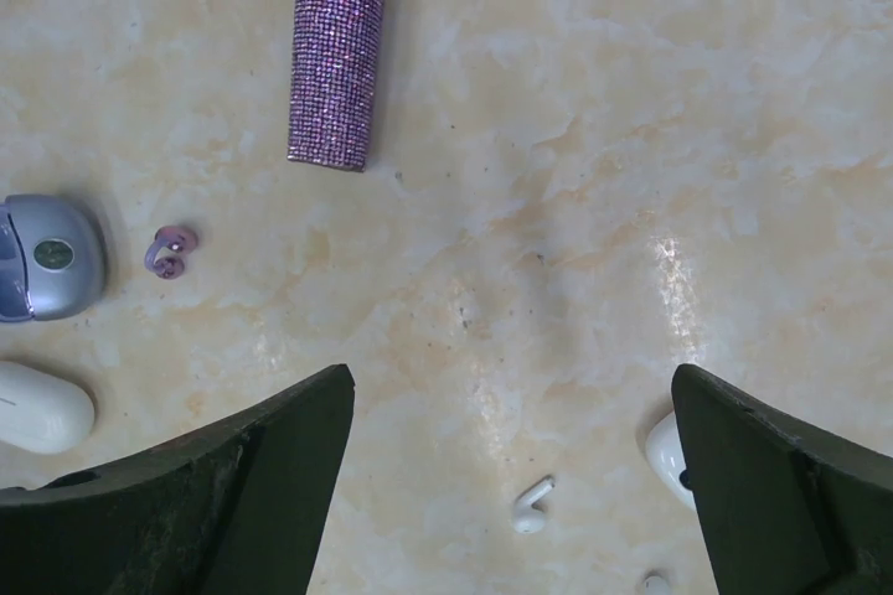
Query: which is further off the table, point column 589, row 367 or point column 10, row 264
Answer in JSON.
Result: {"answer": "point column 10, row 264"}
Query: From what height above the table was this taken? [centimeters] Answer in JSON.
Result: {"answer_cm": 27.9}
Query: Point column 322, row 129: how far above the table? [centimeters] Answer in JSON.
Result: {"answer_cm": 3.1}
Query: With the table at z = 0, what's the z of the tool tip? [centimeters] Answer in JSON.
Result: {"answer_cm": 13.3}
